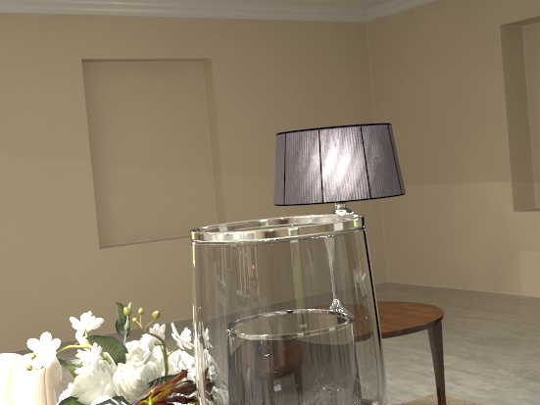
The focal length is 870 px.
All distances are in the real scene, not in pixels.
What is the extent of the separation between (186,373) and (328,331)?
0.61m

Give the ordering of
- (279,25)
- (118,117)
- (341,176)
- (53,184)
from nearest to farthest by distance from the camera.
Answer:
(341,176)
(53,184)
(118,117)
(279,25)

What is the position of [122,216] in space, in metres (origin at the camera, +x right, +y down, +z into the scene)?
(-1.08, 0.10, 6.39)

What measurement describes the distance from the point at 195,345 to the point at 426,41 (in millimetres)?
6012

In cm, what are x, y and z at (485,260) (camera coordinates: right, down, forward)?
(162, 44, 651)

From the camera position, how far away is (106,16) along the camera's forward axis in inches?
244

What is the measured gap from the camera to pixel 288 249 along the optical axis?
41.4 inches

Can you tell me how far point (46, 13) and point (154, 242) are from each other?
177 cm

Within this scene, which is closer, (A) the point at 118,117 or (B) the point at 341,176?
(B) the point at 341,176

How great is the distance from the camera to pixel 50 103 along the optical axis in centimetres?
597

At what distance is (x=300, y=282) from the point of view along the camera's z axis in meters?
1.05

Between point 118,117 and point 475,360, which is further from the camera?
point 118,117

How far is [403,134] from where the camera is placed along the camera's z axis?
717cm

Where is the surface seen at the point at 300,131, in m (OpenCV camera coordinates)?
(0.10, -0.24, 2.94)

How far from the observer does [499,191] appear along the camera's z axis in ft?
20.8

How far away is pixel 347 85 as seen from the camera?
24.0 ft

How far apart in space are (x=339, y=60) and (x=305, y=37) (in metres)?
0.38

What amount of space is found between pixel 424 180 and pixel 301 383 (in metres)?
6.08

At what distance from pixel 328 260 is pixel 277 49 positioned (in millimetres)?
6024

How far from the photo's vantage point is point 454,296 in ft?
21.2

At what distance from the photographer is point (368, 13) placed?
736 centimetres

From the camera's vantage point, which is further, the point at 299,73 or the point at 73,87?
the point at 299,73

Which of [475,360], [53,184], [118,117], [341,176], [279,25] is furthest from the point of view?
[279,25]
